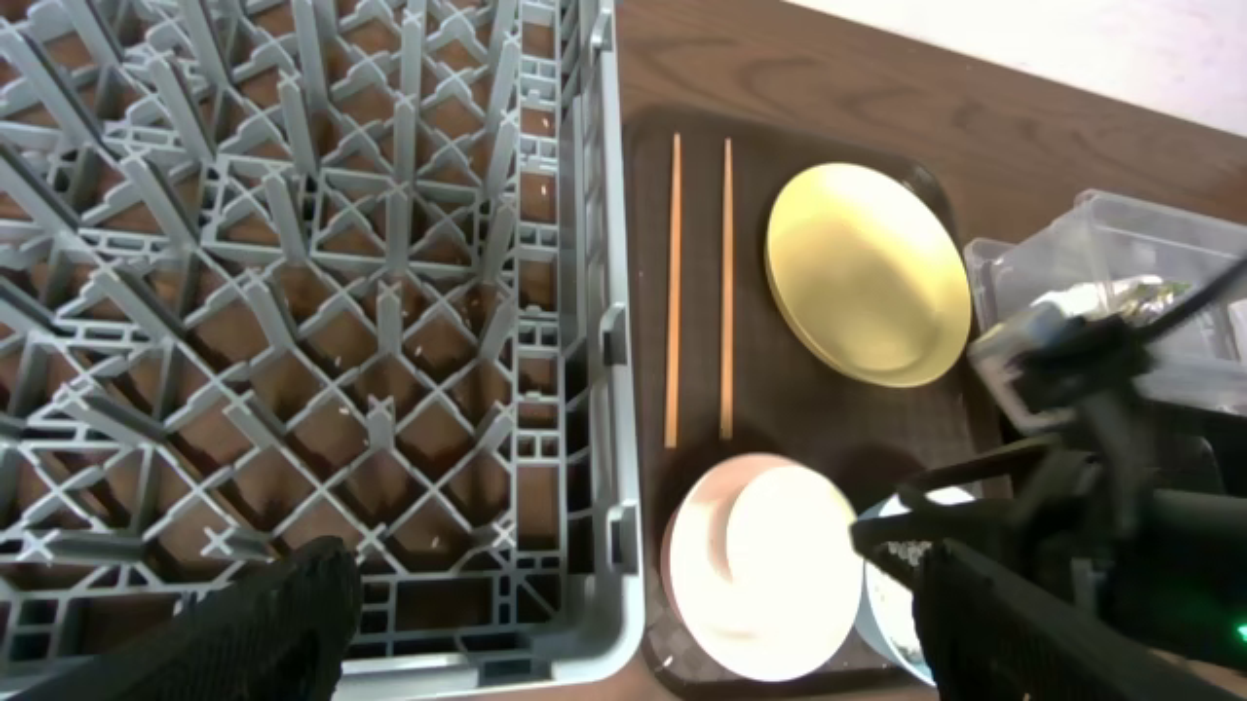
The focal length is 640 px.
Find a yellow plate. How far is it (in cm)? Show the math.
Pixel: (864, 261)
Edge pixels: (781, 190), (953, 362)
Size in the image = √((953 − 781)² + (362 − 190)²) = 243 px
True size ≈ 18.6 cm
Depth = focal length × true size ÷ size in the image = 640 × 18.6 ÷ 243 = 49.0 cm
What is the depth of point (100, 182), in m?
0.332
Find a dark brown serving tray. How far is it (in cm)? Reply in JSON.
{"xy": [868, 431], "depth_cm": 45.4}
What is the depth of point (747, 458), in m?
0.364
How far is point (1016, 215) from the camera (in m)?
0.590
